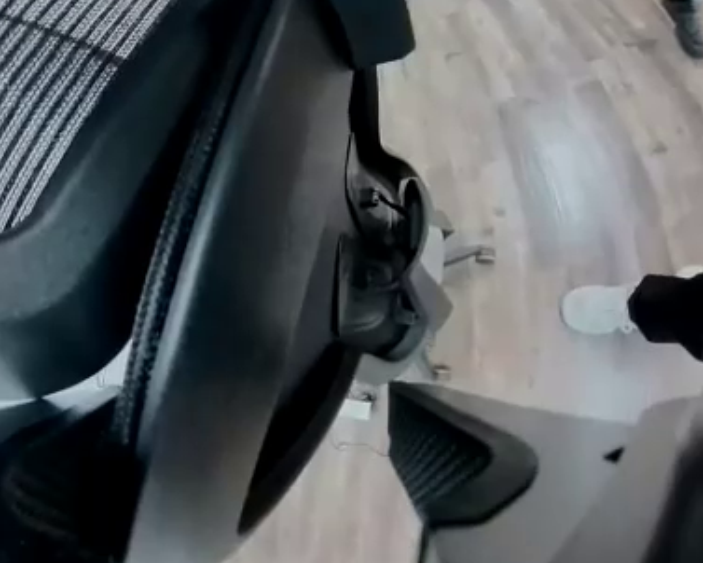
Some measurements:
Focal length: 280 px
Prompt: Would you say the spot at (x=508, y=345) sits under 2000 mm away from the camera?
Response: Yes.

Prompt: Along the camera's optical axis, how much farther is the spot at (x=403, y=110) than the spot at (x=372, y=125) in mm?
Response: 683 mm.

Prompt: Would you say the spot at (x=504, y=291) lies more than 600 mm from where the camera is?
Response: Yes.

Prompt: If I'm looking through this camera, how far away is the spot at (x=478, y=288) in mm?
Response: Roughly 886 mm.

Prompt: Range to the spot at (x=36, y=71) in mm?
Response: Roughly 451 mm.

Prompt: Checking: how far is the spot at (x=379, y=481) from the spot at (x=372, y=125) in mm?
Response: Close to 1039 mm.

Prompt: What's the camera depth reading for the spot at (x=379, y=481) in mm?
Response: Maybe 896 mm.

